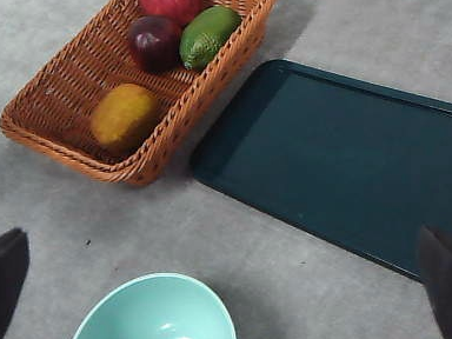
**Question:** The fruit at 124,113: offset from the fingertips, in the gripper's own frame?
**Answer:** left 9.3cm, down 10.6cm, forward 36.3cm

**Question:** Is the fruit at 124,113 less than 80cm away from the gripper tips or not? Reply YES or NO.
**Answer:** YES

